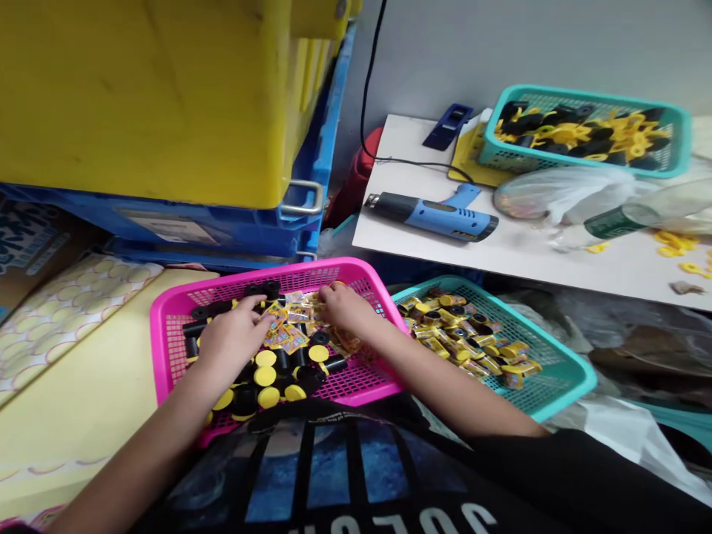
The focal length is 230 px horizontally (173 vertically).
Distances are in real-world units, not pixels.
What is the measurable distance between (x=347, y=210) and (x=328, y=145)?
1.692 feet

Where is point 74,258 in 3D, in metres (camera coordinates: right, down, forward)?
(-0.670, -0.027, 0.416)

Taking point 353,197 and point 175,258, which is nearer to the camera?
point 175,258

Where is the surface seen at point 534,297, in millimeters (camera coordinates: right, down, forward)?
(447, 106, 738)

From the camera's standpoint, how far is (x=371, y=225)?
0.508m

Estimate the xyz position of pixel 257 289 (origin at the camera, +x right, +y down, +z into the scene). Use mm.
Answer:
(-157, 49, 349)

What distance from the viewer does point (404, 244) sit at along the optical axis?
20.23 inches

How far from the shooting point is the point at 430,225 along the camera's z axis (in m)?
0.509

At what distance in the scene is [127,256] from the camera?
379 mm

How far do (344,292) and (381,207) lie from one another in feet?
0.815

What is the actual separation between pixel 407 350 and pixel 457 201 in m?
0.450

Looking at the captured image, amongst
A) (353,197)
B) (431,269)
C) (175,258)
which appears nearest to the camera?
(175,258)

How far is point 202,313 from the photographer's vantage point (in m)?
0.339

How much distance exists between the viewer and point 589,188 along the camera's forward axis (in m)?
0.523

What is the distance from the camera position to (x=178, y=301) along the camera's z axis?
30.2 centimetres

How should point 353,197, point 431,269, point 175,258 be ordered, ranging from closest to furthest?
point 175,258
point 431,269
point 353,197

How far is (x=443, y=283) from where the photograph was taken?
67.4 cm

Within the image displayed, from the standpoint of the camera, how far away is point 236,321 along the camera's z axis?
0.248 m

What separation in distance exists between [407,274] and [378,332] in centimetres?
39.6

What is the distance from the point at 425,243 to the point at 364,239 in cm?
12.7

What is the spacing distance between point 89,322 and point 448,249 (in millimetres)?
678

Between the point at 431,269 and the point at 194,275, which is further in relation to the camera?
the point at 431,269
